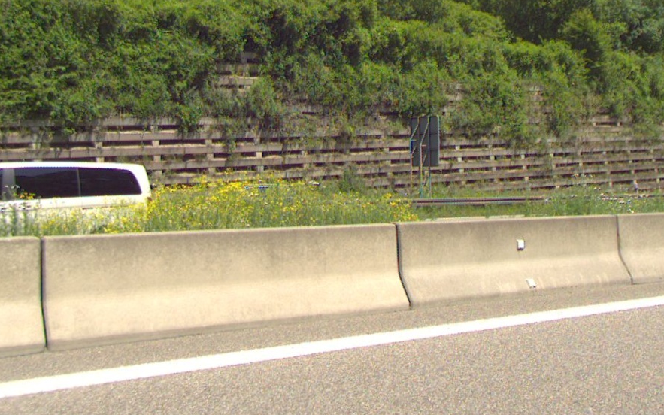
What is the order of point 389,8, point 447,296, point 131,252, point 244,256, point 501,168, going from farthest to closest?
point 389,8 → point 501,168 → point 447,296 → point 244,256 → point 131,252

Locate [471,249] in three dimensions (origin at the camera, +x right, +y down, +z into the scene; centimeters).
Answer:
(149, 43, 816)

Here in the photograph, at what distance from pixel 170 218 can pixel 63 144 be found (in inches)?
892

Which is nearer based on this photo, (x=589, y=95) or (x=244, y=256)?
(x=244, y=256)

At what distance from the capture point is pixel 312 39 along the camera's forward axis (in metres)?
35.7

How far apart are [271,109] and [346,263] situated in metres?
26.5

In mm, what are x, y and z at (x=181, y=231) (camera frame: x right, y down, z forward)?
(-1299, 195, 6325)

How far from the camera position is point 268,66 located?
33.6 meters

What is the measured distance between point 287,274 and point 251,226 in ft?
1.88

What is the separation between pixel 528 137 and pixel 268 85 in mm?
17166

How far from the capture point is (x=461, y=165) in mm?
39503

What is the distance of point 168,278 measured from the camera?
6.15 m

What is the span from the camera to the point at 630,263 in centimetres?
957

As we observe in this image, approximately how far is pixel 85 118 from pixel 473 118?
20879mm

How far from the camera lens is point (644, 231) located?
9973mm

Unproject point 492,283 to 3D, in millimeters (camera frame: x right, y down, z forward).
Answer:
(1694, 767, 8134)

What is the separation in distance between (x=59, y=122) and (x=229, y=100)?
748cm

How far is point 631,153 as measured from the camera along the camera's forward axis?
4828 cm

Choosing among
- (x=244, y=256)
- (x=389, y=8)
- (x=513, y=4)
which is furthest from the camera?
(x=513, y=4)

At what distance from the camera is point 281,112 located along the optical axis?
33638 mm

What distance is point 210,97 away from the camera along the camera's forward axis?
31.8m

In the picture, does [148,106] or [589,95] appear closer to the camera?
[148,106]
